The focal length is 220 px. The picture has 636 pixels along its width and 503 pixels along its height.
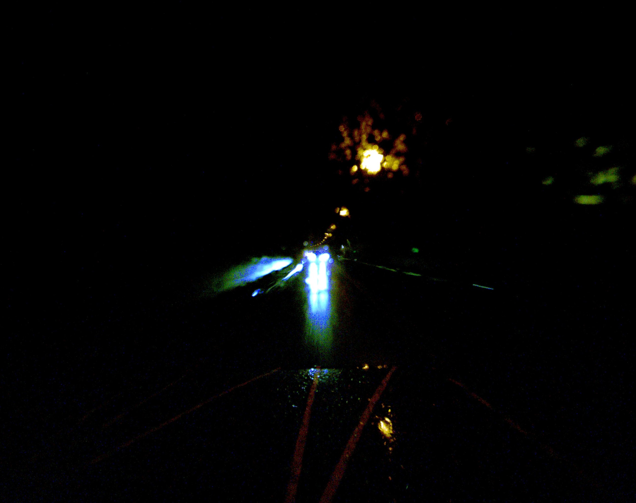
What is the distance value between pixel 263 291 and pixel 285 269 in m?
11.0

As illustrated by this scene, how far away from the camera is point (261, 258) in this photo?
13.4m

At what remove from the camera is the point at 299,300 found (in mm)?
7676

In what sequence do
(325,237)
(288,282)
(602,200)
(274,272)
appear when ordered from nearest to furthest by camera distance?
(602,200)
(288,282)
(274,272)
(325,237)

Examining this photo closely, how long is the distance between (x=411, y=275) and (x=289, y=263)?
15.0 meters

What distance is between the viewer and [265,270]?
1416 cm

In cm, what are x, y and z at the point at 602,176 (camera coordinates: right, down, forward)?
(678, -184, 534)

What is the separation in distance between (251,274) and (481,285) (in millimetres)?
10422

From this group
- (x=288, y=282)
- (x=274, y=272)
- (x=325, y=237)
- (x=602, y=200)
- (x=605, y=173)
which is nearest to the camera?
(x=605, y=173)

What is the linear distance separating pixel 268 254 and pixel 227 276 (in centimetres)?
707

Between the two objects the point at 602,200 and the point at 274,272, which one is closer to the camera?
the point at 602,200

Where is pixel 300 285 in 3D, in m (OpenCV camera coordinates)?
(-0.93, 1.58, 11.28)

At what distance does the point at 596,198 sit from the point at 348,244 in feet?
150

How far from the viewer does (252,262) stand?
461 inches

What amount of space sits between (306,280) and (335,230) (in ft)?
93.1

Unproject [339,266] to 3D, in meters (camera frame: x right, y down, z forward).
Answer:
(1.94, 1.21, 21.26)

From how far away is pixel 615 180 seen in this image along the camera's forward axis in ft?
15.2

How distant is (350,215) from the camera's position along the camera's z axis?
2247 cm

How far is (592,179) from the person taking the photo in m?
5.50

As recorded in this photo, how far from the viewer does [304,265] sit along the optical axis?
26837mm

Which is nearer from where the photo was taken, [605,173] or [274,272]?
[605,173]

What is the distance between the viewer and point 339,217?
23.7 metres
